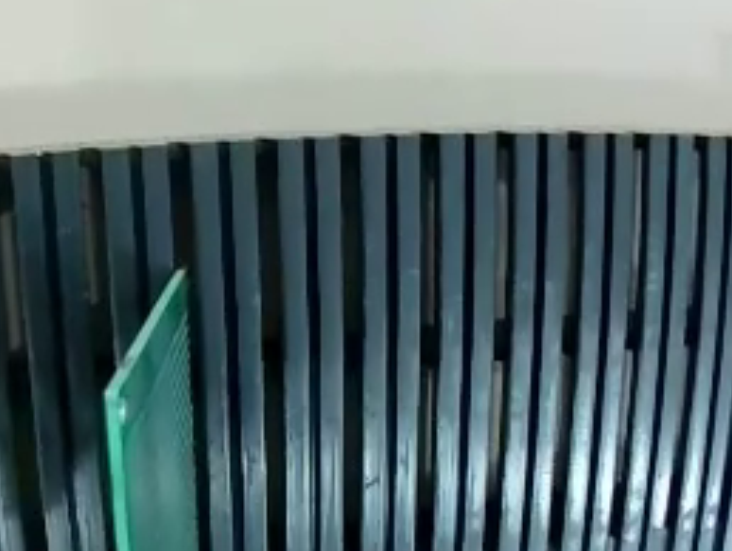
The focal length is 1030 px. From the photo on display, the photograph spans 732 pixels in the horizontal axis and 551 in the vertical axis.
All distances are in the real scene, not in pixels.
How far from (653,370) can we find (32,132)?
0.139m

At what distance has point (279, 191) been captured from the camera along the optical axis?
18.6 centimetres

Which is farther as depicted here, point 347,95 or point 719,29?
point 719,29

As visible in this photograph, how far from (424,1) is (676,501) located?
125 mm

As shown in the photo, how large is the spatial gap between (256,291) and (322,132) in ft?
0.131

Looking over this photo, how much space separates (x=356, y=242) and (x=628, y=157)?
60 mm

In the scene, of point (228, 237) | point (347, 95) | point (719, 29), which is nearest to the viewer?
point (228, 237)

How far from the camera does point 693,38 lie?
0.762ft

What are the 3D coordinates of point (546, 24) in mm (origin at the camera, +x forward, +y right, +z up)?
(219, 41, 56)

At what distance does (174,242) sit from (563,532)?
0.107 meters

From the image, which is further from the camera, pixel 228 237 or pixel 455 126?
pixel 455 126

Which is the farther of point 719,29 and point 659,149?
point 719,29

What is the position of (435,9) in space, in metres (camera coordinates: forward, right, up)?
(0.211, 0.016, 0.056)

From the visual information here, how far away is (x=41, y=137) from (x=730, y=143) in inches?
5.74

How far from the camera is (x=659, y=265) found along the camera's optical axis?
0.698ft

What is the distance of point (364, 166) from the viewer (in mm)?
189

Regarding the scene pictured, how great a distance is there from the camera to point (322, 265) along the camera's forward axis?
0.191 meters

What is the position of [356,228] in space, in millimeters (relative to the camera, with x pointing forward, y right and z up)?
(194, -2, 9)

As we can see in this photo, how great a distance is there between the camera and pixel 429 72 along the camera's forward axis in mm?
213

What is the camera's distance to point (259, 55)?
7.91 inches

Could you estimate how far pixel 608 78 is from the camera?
227 mm

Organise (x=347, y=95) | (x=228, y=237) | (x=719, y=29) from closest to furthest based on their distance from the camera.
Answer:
1. (x=228, y=237)
2. (x=347, y=95)
3. (x=719, y=29)

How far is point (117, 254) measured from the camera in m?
0.177
